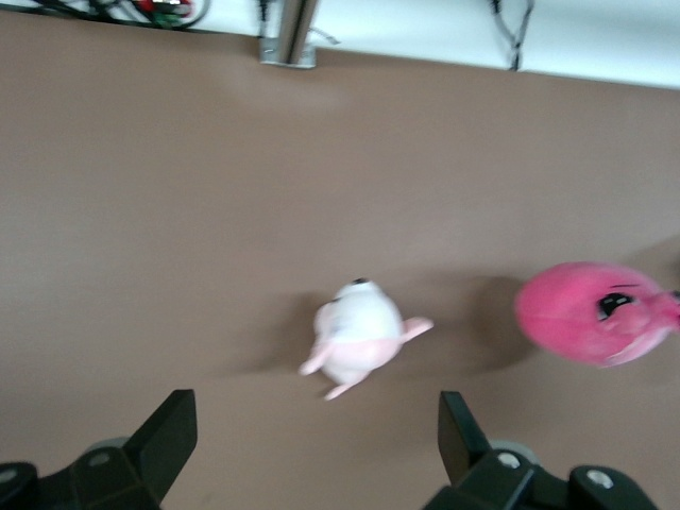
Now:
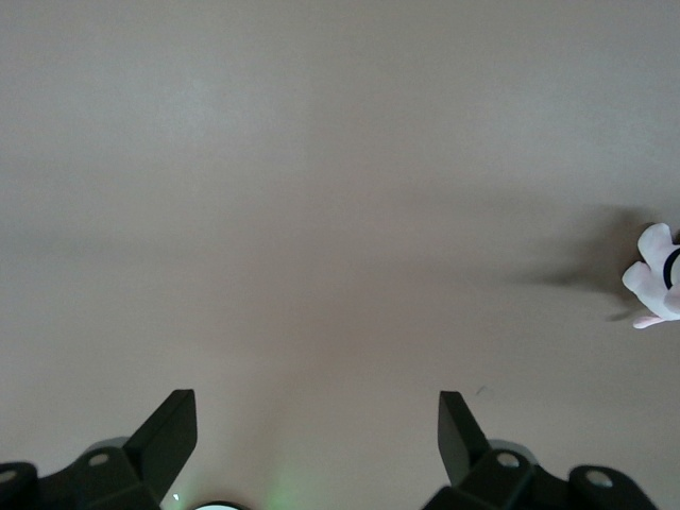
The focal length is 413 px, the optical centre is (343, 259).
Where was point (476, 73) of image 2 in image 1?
[144, 198]
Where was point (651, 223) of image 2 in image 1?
[323, 303]
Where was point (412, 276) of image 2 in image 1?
[110, 387]
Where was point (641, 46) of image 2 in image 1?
[276, 170]
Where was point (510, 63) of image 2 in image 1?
[172, 188]
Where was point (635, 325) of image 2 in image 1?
[328, 397]
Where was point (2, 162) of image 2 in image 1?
out of view
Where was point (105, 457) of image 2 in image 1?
on the gripper
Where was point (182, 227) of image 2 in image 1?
out of view
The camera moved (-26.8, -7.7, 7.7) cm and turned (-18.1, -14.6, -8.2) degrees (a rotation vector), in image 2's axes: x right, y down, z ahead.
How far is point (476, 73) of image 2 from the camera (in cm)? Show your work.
Same point in image 1: (144, 198)
Lens distortion: small
With the camera's turn undone = (144, 198) rotated by (18.1, 14.6, 8.2) degrees = (268, 43)
Shift in x = 268 - 476 = -208 px
Pixels from centre = 268 - 343 = -75 px
Depth = (focal length * move right - pixels from centre * move ahead) / shift = (413 * (-26.8) - (-75) * 7.7) / (-208) = (-11068.4 - (-577.5)) / (-208) = -10490.9 / (-208) = 50.4 cm
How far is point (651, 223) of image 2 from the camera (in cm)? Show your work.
Same point in image 1: (323, 303)
Lens distortion: small
With the camera's turn undone = (323, 303) rotated by (18.1, 14.6, 8.2) degrees = (434, 175)
Shift in x = 434 - 651 = -217 px
Pixels from centre = 434 - 343 = 91 px
Depth = (focal length * move right - pixels from centre * move ahead) / shift = (413 * (-26.8) - 91 * 7.7) / (-217) = (-11068.4 - 700.7) / (-217) = -11769.1 / (-217) = 54.2 cm
